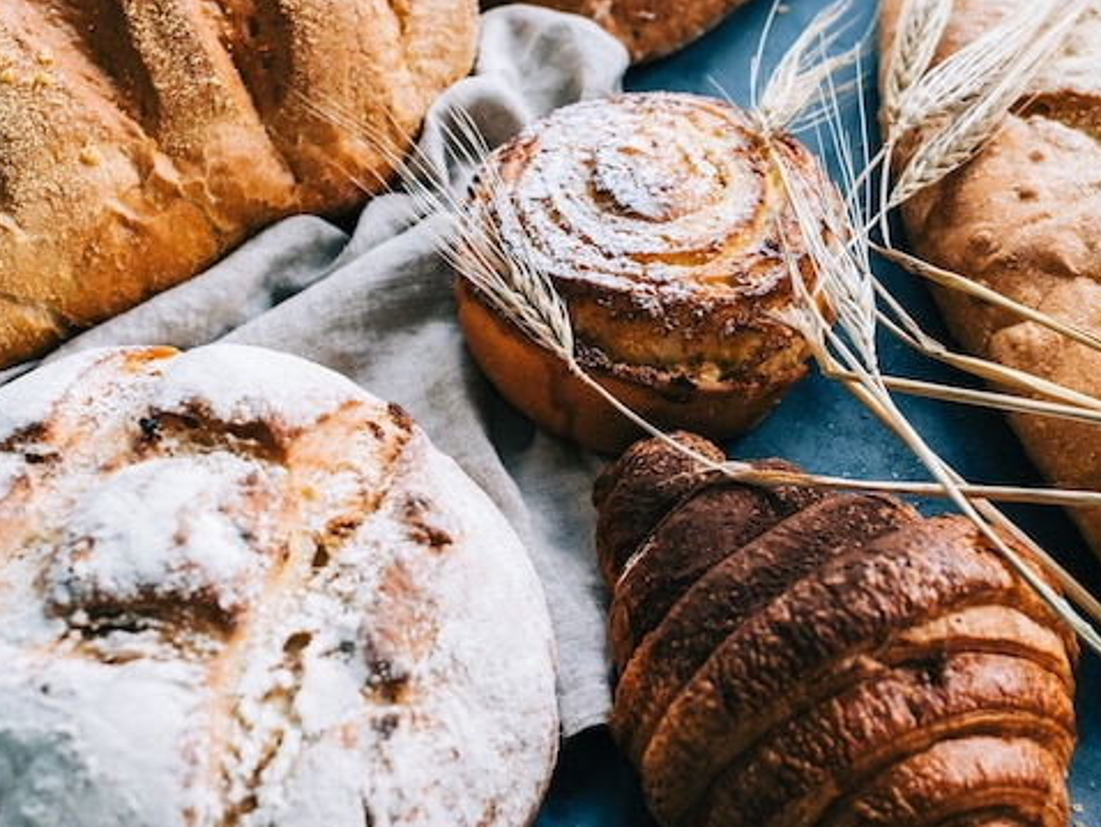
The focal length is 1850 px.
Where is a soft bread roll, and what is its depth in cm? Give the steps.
Location: (648, 263)
Edge pixels: (620, 448), (662, 93)
Size in the image = √((662 − 620)² + (448 − 93)²) = 357 px
Real size ≈ 9.5 cm
Distance from the camera = focal length × real size ÷ size in the image = 1850 × 9.5 ÷ 357 = 49.2 cm
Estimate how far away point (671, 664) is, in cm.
42.7
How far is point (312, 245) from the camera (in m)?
0.53
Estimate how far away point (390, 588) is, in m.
0.41
